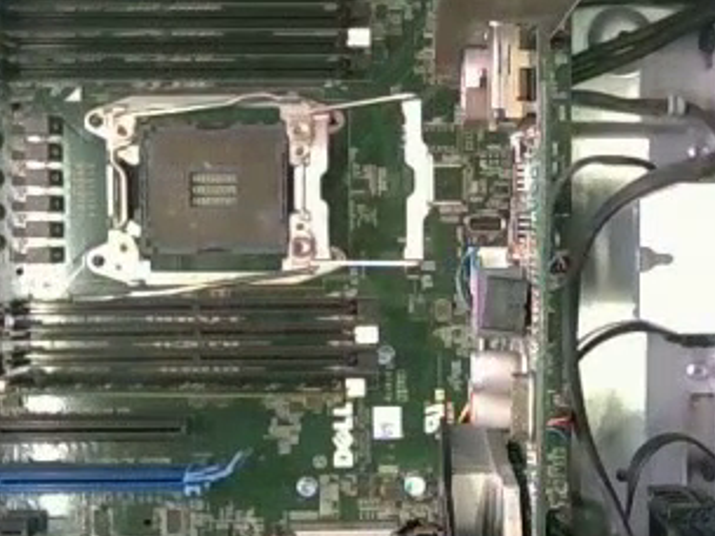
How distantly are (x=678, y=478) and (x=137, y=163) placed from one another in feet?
0.838

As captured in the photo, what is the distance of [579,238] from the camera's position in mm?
370

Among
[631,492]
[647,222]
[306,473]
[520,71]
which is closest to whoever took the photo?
[520,71]

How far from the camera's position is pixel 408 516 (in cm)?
37.5

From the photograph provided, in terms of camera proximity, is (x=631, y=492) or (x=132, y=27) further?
(x=132, y=27)

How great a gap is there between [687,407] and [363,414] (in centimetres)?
13.7

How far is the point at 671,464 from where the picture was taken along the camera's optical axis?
0.373 metres

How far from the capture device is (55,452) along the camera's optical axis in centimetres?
38.4

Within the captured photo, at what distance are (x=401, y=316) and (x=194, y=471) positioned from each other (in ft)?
0.333

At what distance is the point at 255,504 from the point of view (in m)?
0.380

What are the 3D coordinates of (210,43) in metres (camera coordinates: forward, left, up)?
(0.376, 0.057, 0.089)

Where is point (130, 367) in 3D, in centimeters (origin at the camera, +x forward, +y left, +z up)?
(38.1, 9.0, -4.0)

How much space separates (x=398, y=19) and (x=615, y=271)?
0.135 m

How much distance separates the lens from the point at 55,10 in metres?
0.380

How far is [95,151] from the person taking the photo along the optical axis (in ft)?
1.251

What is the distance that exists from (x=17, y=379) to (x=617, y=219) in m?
0.250

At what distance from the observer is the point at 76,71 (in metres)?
0.381

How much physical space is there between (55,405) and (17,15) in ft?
0.510

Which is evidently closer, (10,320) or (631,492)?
(631,492)

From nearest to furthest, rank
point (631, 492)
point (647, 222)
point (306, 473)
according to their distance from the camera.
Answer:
1. point (647, 222)
2. point (631, 492)
3. point (306, 473)

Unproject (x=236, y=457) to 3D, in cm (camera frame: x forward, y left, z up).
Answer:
(37.4, 4.7, -7.6)

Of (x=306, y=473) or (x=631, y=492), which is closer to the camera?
(x=631, y=492)

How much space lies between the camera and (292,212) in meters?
0.375
